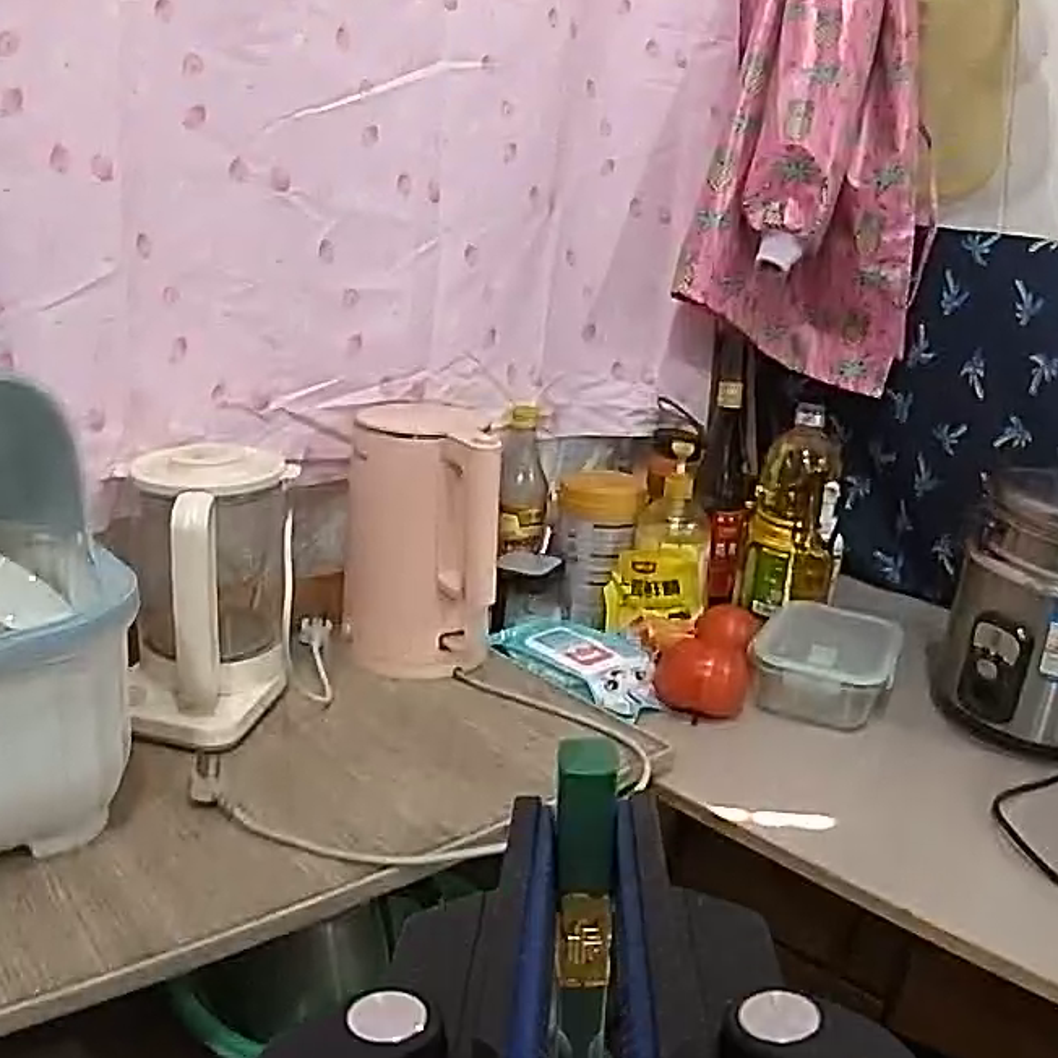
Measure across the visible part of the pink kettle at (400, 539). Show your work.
Actual span ≈ 14.6 cm
Edges: (347, 537), (495, 543)
Apparent span = √((495 - 347)² + (543 - 537)²) = 148 px
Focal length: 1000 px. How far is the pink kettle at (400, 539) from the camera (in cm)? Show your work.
Distance from the camera = focal length · actual span / apparent span = 1000 · 14.6 / 148 = 98.6 cm
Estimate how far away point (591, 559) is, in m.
1.134
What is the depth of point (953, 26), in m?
1.200
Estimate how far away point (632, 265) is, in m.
1.251
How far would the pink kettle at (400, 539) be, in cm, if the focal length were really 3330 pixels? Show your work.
Distance from the camera = focal length · actual span / apparent span = 3330 · 14.6 / 148 = 328.5 cm
